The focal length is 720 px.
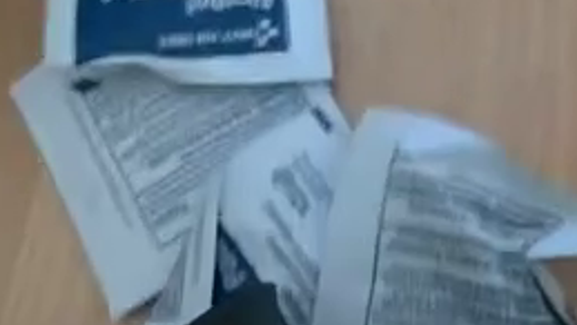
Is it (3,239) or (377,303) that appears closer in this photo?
(377,303)

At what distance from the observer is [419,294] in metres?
0.110

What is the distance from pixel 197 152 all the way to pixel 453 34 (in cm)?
5.0

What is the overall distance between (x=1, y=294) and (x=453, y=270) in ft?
0.255

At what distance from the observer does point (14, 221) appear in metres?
0.133

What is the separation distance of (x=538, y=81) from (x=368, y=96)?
0.030 meters

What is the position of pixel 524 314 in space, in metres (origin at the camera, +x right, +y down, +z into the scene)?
(0.037, 0.024, 0.109)

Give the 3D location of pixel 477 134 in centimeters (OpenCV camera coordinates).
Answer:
(3.3, -0.5, 12.1)

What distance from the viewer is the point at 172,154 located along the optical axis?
0.127m

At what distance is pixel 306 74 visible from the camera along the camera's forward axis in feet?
0.416

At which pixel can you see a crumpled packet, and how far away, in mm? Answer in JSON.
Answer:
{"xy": [460, 306], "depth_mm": 110}

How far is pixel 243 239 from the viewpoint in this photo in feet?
0.390

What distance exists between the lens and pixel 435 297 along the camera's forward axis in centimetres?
11.0

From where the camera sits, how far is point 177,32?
0.132 meters

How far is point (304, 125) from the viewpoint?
4.86 inches
